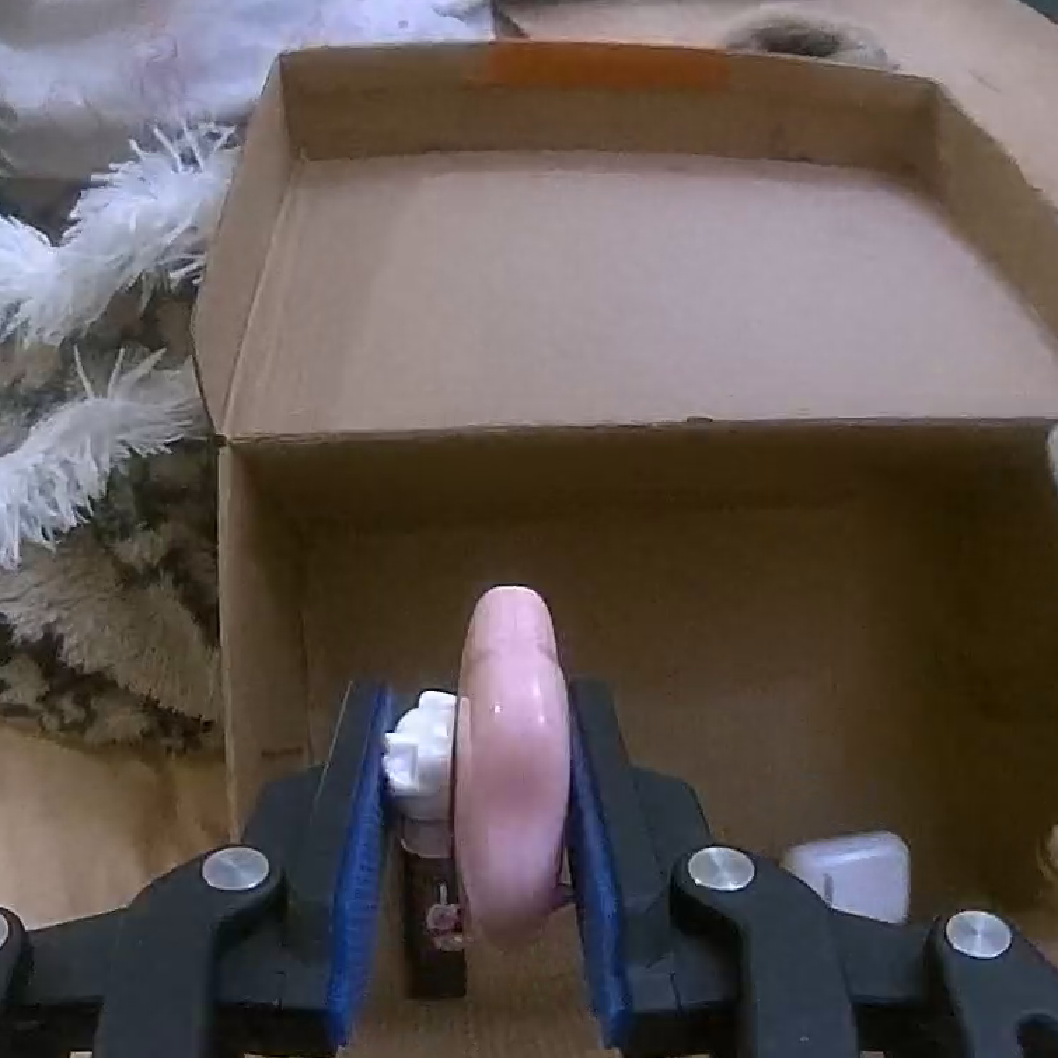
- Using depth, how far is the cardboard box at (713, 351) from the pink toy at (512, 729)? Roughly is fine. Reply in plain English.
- Estimated: 17 centimetres.
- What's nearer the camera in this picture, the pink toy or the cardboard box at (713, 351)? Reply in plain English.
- The pink toy is in front.
